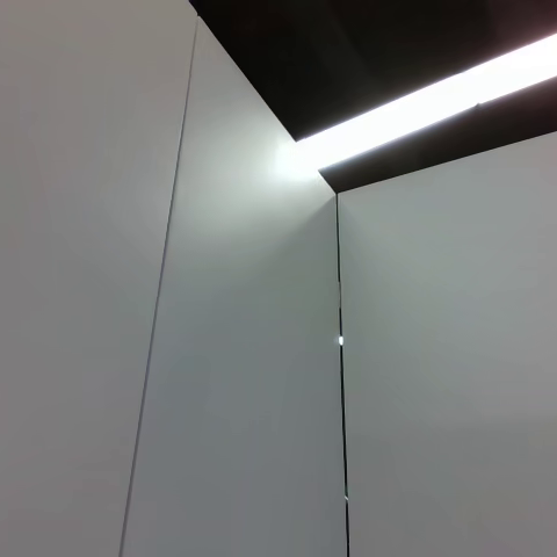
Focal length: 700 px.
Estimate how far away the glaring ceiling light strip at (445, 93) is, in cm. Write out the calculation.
Actual size ≈ 14.6 cm
Opposite edges: (441, 82), (454, 115)
Size in the image = √((454 - 441)² + (115 - 82)²) = 35 px
Depth = focal length · actual size / size in the image = 700 · 14.6 / 35 = 292.0 cm
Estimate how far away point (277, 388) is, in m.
0.843
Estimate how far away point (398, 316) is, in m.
1.026
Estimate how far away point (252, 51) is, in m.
2.846
